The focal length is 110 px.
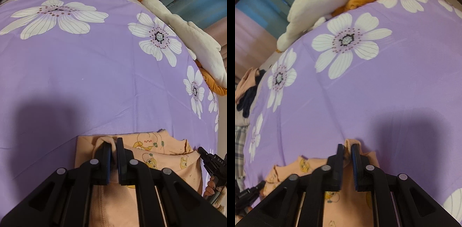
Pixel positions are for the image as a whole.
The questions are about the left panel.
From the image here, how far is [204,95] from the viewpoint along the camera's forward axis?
43.0 cm

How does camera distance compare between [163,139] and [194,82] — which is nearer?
[163,139]

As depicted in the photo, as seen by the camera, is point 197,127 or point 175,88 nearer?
point 175,88

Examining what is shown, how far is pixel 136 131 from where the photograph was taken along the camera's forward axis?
151 millimetres

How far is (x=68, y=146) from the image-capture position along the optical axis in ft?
0.33

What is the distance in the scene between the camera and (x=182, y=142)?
0.21 meters

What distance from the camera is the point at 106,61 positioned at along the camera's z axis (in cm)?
16.1

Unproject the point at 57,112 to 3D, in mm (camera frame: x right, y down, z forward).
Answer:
(-60, -1, 104)

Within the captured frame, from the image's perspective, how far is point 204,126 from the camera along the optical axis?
1.229 ft

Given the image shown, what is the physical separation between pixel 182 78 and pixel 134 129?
1.056 ft

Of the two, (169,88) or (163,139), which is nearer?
(163,139)

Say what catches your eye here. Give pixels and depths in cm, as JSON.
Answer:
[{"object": "purple flowered bedspread", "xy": [97, 78], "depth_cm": 14.2}]

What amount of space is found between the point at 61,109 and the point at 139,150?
0.11 meters

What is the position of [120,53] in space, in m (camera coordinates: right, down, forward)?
(0.014, -0.117, 0.186)

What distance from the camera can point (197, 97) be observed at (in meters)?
0.39

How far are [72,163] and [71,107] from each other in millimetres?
60

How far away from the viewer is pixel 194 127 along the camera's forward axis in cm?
28.2

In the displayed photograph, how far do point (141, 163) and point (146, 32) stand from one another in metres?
0.36
